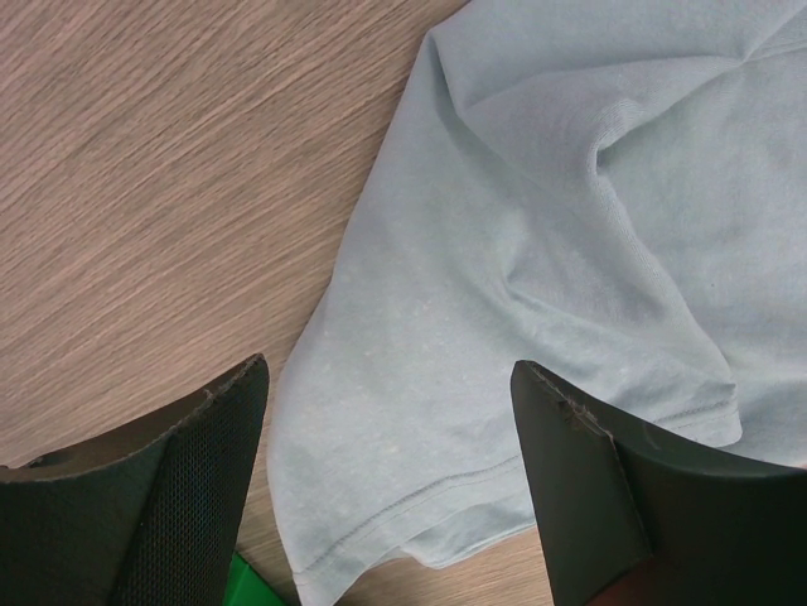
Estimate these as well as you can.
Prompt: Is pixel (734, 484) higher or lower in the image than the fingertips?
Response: Lower.

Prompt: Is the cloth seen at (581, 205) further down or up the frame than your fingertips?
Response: Up.

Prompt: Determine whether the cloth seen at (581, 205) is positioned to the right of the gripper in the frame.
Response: Yes.

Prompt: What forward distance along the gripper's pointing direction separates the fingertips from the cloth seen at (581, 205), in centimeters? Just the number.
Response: 4.0

